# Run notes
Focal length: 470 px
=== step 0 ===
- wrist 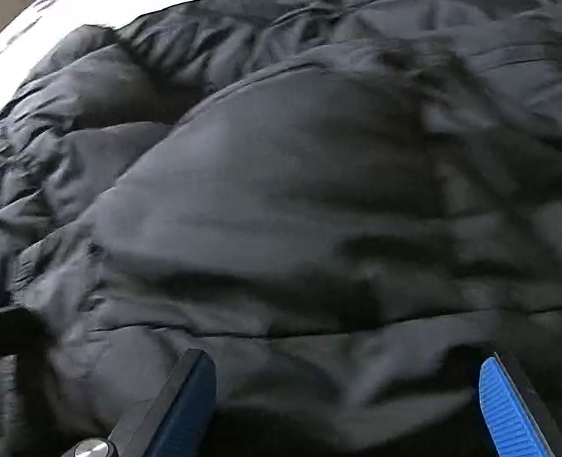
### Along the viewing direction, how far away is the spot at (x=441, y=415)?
0.110 meters

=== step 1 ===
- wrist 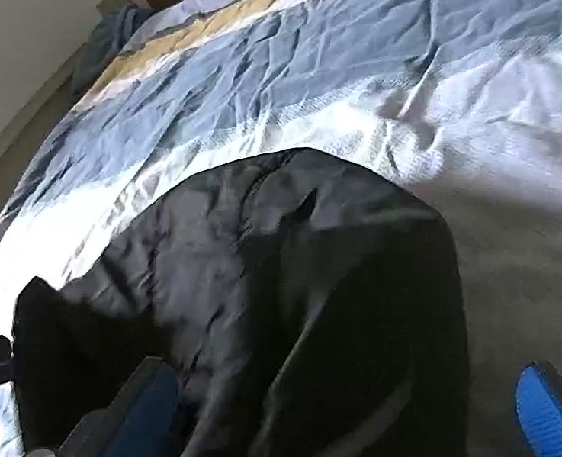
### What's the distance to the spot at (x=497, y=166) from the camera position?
0.261 meters

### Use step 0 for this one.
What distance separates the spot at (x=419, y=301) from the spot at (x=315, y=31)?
0.267 meters

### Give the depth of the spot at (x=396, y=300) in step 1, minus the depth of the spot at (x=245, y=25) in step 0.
-0.227 meters

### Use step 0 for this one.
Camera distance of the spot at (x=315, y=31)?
0.331 meters

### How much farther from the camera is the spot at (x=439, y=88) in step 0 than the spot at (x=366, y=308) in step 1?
0.024 meters

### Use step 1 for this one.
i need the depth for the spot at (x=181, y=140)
0.565 meters

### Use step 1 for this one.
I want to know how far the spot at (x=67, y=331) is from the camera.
0.275 meters

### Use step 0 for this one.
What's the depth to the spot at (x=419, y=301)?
0.124 meters

